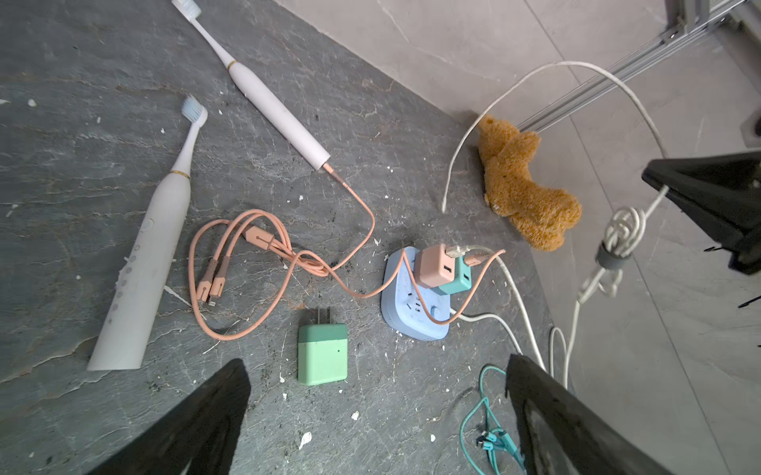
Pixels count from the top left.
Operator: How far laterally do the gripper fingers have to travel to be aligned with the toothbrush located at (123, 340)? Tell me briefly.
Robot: 15.8cm to the left, roughly.
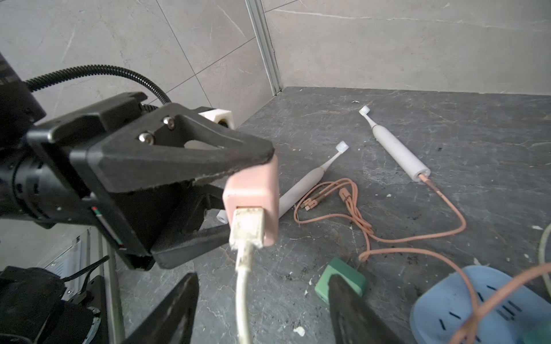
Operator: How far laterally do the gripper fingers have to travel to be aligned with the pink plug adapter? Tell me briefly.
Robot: 0.7cm to the left, roughly.
